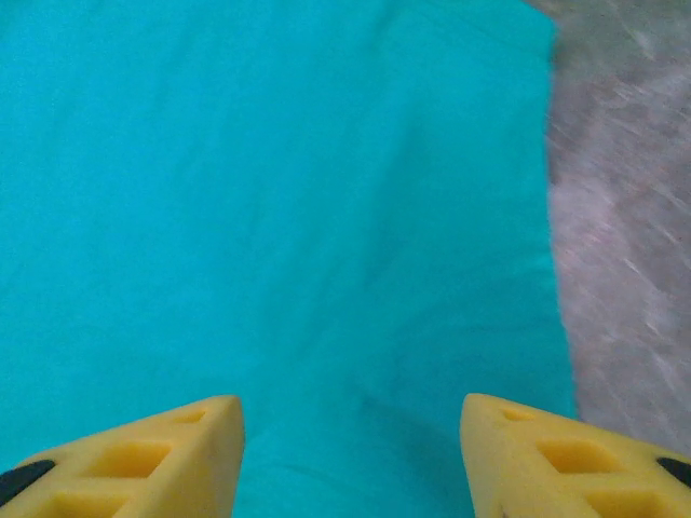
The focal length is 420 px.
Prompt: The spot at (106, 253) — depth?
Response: 22.0 cm

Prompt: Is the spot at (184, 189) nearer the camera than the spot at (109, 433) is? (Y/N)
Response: N

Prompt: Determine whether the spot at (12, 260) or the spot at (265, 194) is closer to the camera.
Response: The spot at (265, 194)

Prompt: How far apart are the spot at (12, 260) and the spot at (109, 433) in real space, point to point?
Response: 23.5 cm

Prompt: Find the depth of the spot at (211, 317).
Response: 19.0 cm

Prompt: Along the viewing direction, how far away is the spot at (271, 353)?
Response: 17.7 cm

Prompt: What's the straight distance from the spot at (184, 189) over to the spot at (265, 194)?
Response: 4.8 cm

